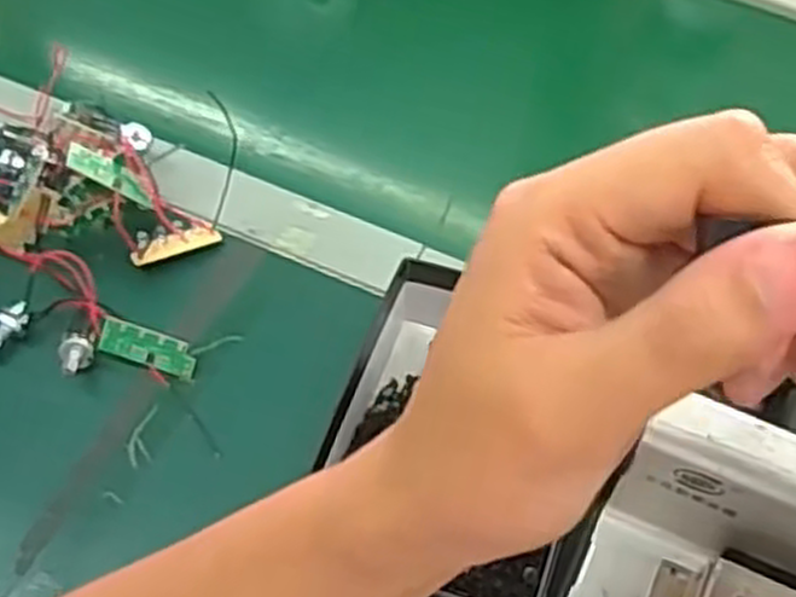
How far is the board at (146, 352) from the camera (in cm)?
48.7
